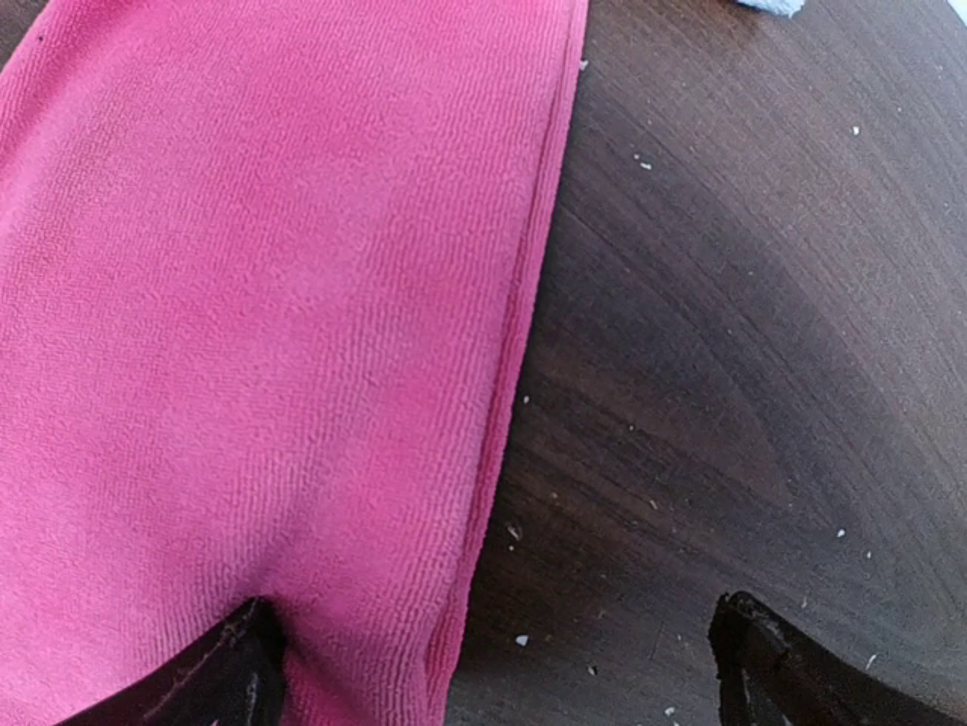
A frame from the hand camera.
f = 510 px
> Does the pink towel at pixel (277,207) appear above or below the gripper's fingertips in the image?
above
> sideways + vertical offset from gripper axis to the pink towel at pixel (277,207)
left: 44 millimetres; up: 77 millimetres
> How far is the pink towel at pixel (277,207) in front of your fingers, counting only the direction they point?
34 millimetres
